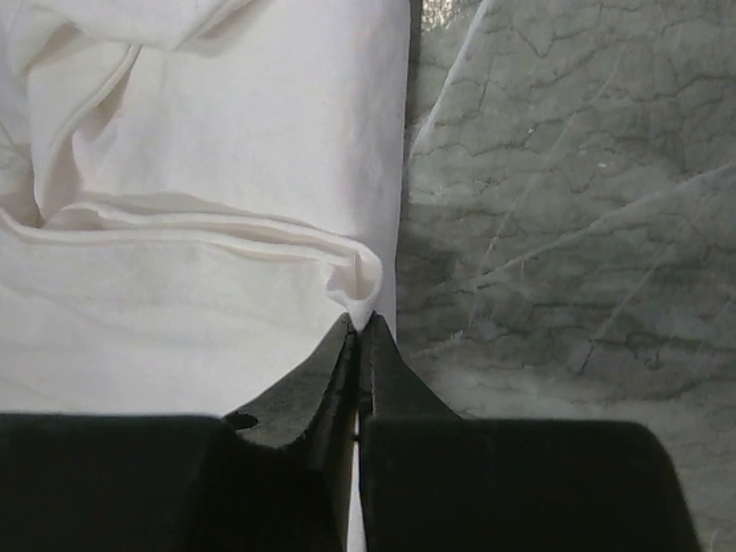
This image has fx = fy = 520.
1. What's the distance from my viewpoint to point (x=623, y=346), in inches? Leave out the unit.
6.0
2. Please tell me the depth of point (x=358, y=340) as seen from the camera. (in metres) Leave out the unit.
0.121
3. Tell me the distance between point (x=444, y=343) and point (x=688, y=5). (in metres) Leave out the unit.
0.113
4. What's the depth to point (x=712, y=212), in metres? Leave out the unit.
0.133
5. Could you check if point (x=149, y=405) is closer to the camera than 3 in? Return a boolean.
False
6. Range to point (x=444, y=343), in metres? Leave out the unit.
0.172
